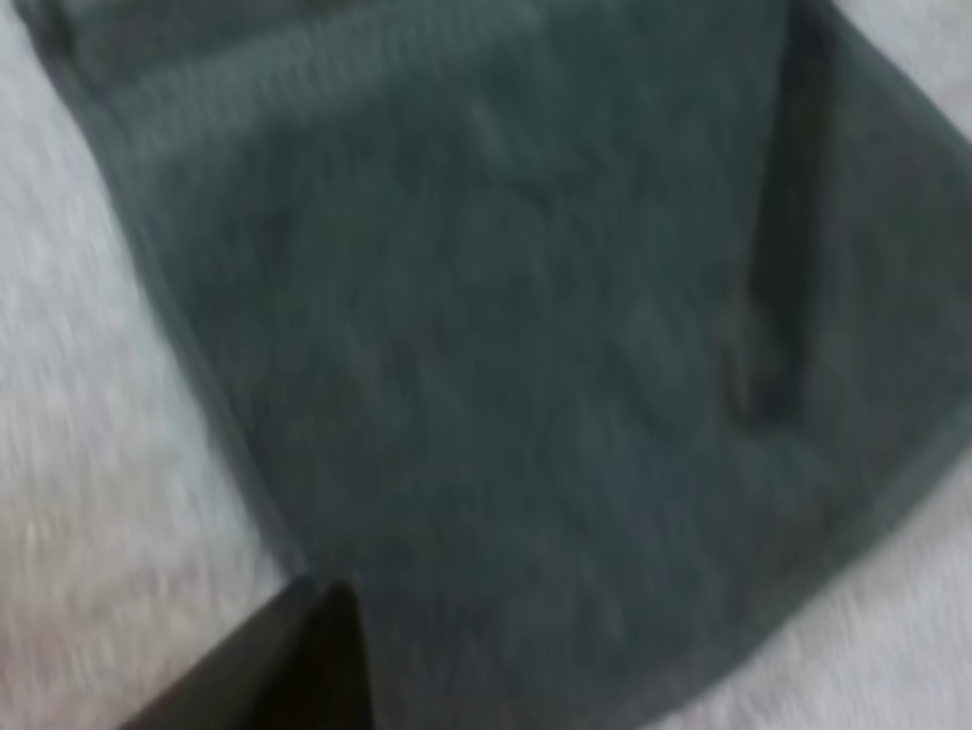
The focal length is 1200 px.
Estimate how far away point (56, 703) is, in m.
0.32
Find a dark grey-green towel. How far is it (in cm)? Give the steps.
Pixel: (584, 290)
Edge pixels: (210, 417), (885, 64)
Apparent size = sqrt((885 - 210)^2 + (417 - 64)^2) = 762 px
True size: about 25.8 cm
Distance = focal length * true size / apparent size = 1200 * 25.8 / 762 = 40.6 cm
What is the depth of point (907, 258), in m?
0.42
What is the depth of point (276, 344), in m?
0.36
